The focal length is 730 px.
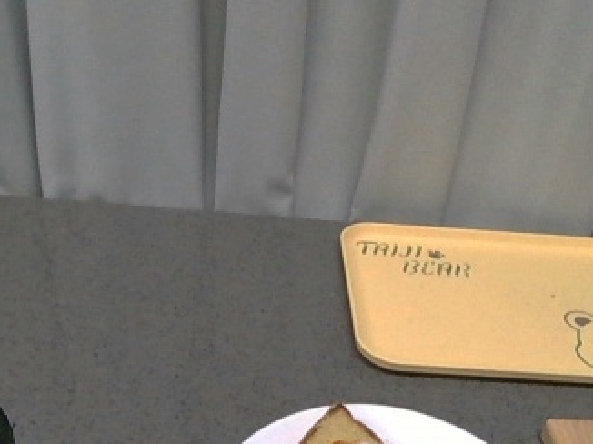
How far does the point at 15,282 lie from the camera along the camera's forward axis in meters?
0.61

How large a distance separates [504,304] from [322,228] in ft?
0.65

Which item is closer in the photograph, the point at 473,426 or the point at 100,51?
the point at 473,426

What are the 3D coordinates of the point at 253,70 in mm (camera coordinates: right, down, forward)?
(-41, -139, 688)

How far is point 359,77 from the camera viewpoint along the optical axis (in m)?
0.70

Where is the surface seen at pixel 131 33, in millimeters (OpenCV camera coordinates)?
(-152, -171, 677)

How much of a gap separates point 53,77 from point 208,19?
15.9 centimetres

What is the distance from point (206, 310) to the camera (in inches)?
23.79

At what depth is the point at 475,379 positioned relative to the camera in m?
0.56

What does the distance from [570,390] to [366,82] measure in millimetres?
328

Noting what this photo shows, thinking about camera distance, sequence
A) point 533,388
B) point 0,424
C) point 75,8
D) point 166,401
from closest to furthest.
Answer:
point 0,424
point 166,401
point 533,388
point 75,8

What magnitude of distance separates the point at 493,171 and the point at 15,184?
49.5cm

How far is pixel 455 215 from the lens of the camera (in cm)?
75.6

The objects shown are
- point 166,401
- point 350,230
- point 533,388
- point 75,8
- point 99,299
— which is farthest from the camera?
point 350,230

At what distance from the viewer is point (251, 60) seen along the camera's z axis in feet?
2.25

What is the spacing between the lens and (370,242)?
0.72m

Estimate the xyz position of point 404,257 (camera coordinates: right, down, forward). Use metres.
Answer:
(0.103, 0.035, 0.709)

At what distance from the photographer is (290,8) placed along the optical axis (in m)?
0.66

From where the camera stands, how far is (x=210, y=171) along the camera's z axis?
0.76 m

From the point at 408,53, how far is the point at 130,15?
25.2 cm

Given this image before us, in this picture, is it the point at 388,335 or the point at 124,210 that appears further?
the point at 124,210

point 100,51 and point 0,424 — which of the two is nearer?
point 0,424

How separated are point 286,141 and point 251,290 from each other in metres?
0.16
